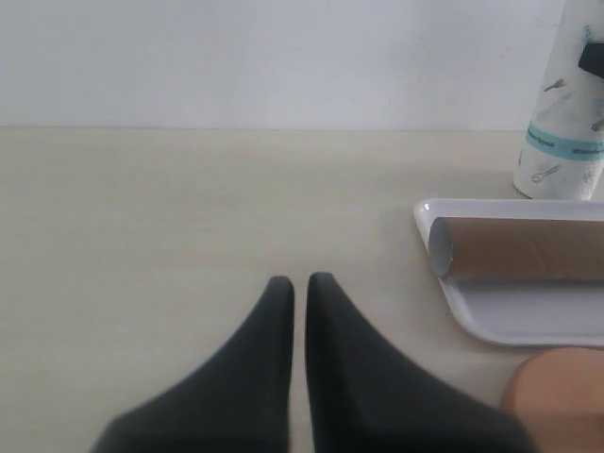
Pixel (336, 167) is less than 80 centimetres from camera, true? yes
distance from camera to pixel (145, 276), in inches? 16.2 inches
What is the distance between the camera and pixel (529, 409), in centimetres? 28.9 centimetres
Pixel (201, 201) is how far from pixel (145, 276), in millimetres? 129 millimetres
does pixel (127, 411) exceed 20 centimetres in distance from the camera yes
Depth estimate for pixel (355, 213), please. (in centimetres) 50.3 centimetres
